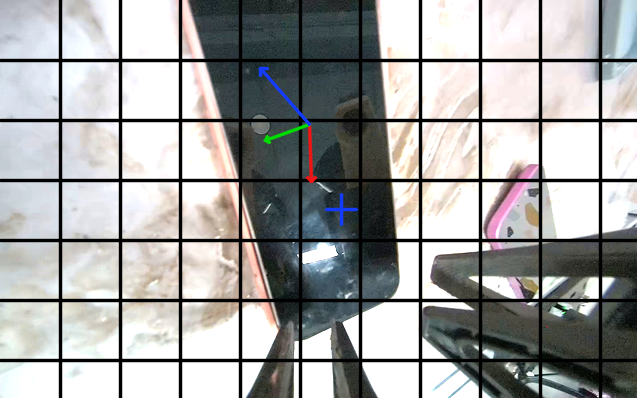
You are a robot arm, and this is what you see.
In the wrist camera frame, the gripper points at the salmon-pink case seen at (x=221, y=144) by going up.
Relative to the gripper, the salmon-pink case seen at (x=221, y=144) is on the left.
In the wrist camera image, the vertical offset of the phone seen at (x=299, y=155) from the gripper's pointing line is 2.5 inches up.
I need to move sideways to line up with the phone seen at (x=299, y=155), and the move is 0.2 inches left.
